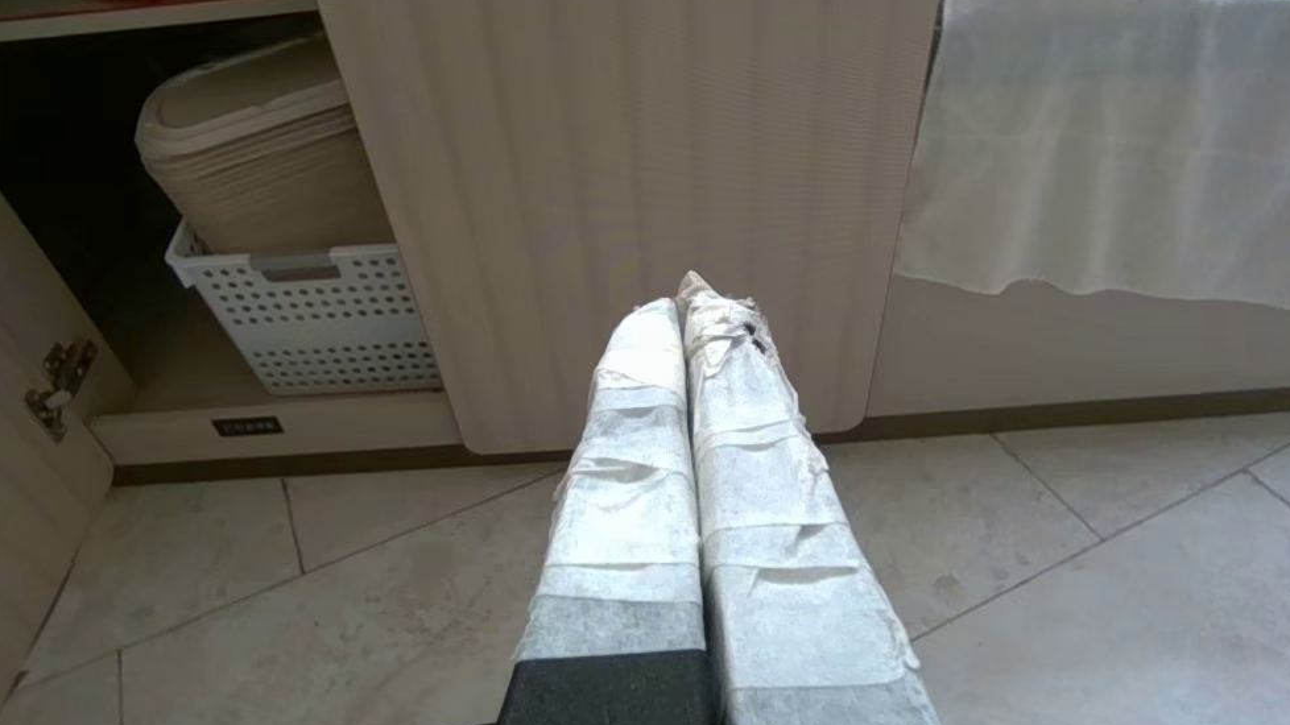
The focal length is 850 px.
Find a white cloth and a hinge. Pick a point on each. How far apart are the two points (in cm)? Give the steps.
White cloth: pixel (1186, 127), depth ≈ 62.5 cm
Hinge: pixel (66, 360), depth ≈ 83.7 cm
Offset across the image ≈ 99.2 cm
Depth offset = 83.7 - 62.5 = 21.2 cm
Straight-line distance = √(offset across the image² + depth offset²) = √(99.2² + 21.2²) = 101.4 cm
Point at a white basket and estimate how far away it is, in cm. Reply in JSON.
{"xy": [319, 318], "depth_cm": 83.9}
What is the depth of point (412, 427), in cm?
88.5
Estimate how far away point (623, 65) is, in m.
0.582
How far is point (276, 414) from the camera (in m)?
0.870
